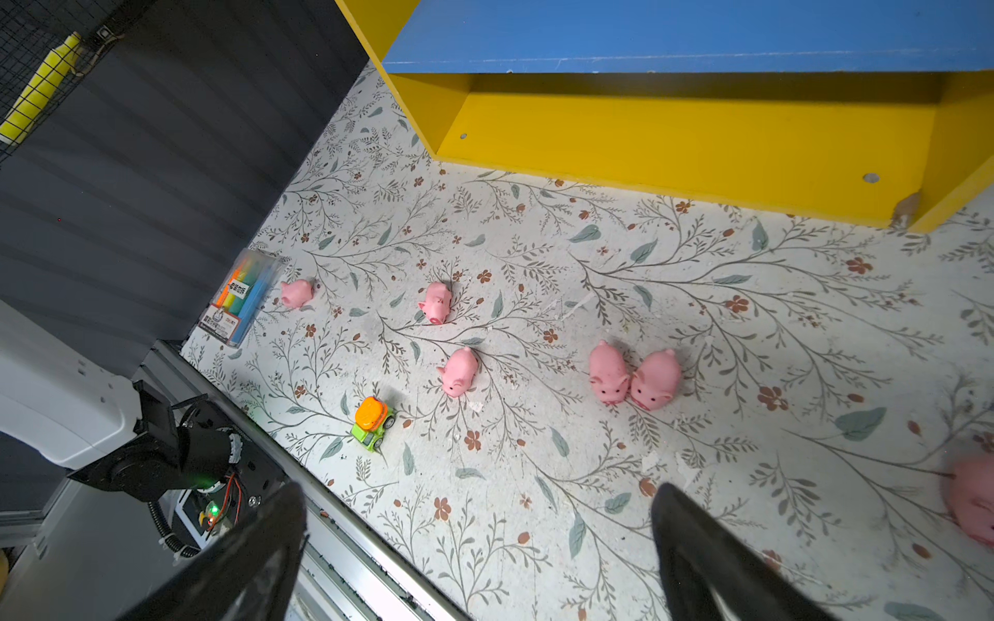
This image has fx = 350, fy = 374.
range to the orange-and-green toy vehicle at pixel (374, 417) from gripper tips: 284 mm
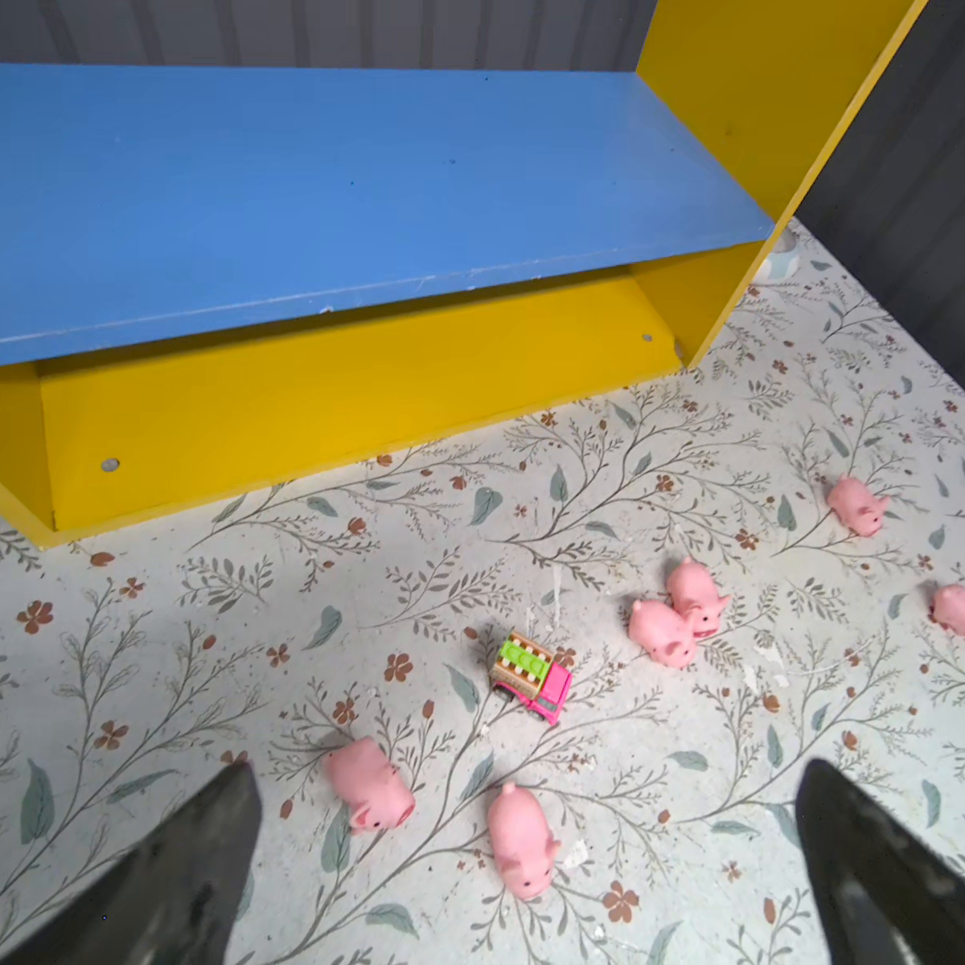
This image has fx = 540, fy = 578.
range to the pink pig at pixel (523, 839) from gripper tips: 213 mm
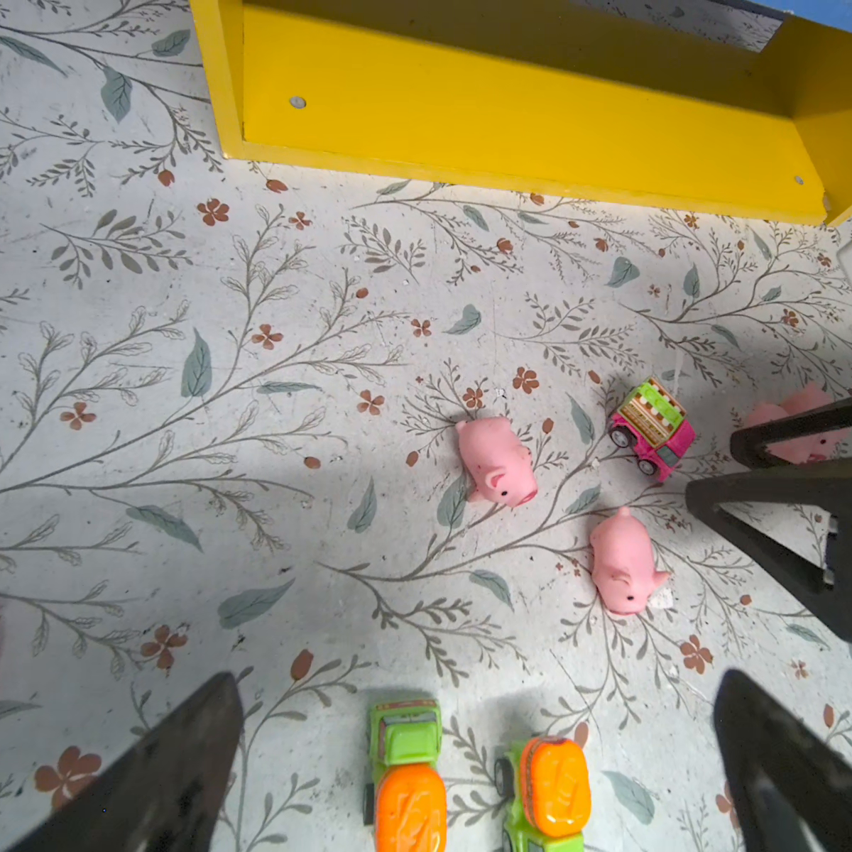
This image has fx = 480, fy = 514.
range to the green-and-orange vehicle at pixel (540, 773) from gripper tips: 121 mm
